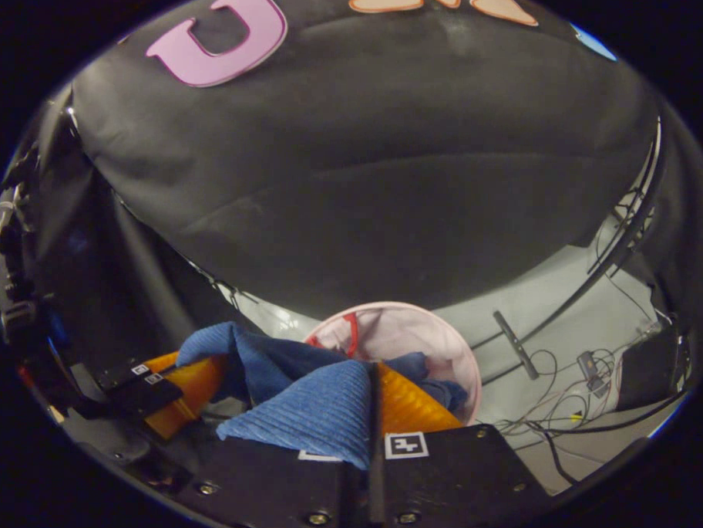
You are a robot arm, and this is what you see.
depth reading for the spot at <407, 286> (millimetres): 736
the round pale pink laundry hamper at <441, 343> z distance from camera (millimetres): 440
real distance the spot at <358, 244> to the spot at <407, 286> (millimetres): 252
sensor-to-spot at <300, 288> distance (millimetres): 746
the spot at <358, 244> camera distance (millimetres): 587
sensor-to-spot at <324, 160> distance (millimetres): 420
